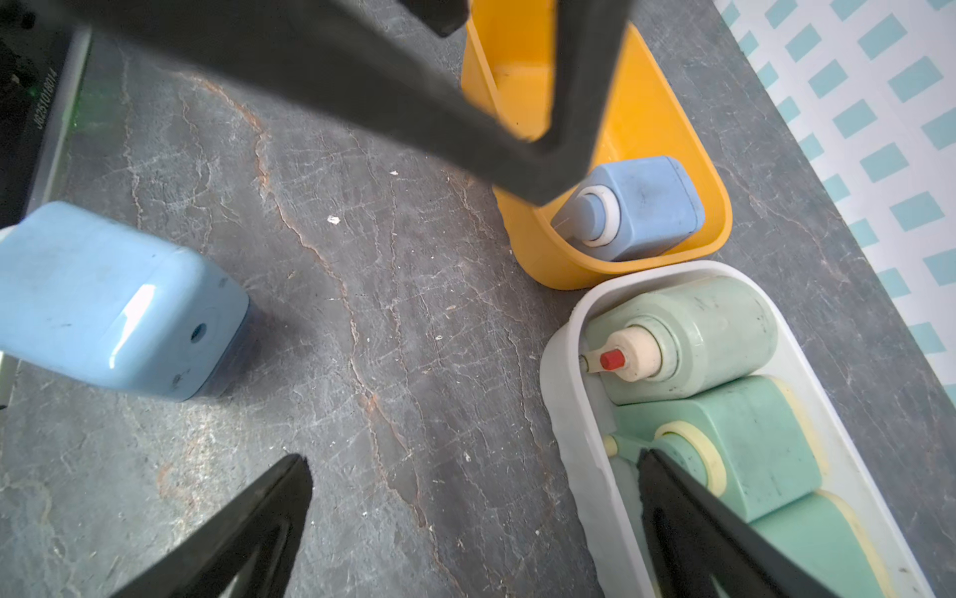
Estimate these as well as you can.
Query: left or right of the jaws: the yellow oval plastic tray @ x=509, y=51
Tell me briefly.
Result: Going by the photo, right.
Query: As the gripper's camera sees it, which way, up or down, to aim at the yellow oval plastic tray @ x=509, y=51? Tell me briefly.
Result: Should be up.
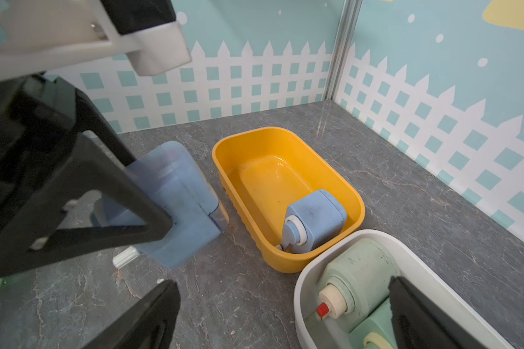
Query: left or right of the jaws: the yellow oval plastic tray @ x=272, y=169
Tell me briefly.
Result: Going by the photo, left.
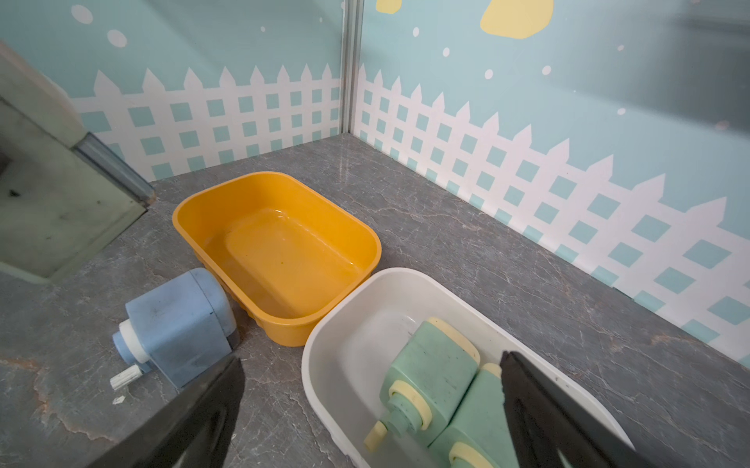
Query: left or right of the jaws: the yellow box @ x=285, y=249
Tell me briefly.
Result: Going by the photo, left.
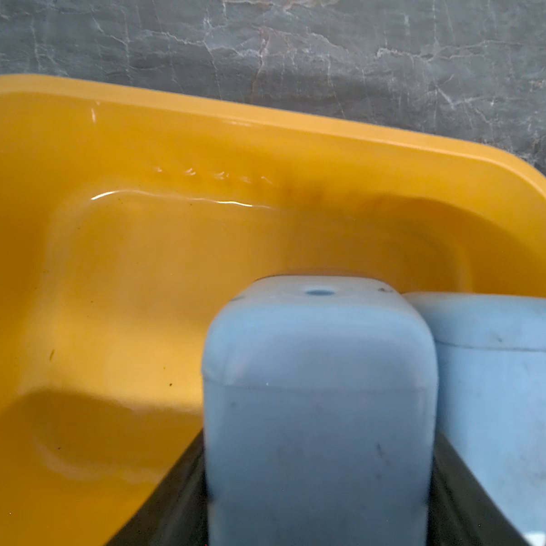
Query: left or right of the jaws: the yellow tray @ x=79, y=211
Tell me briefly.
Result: Going by the photo, left.
